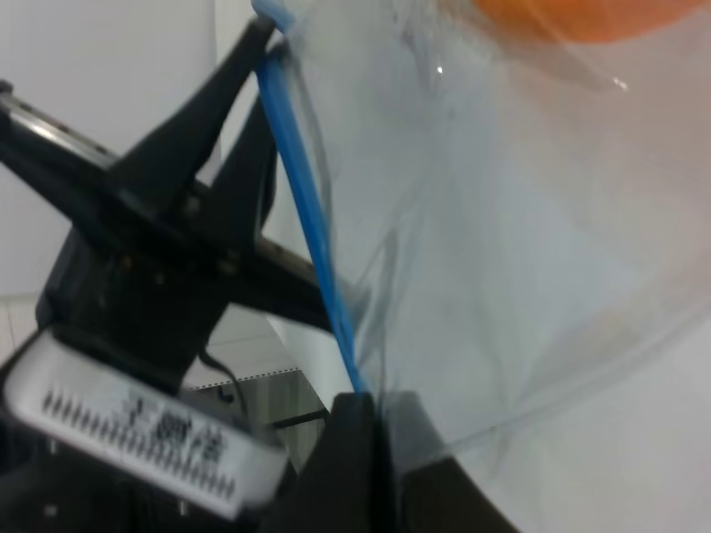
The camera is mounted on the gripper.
1. Please determine whether the surface at (24,28) is closer to the camera than the surface at (412,495). Return a boolean.
False
2. Please determine whether the surface at (119,50) is closer to the camera than the surface at (593,484). Return a boolean.
False
3. Please determine whether the surface at (666,446) is closer to the camera than the surface at (63,91). Return a boolean.
True
4. Say how far the surface at (412,495) is from the surface at (119,50). Reply in plain English.
Looks like 759 millimetres.
5. Is the surface at (34,96) out past 500 millimetres from the camera? Return a boolean.
True
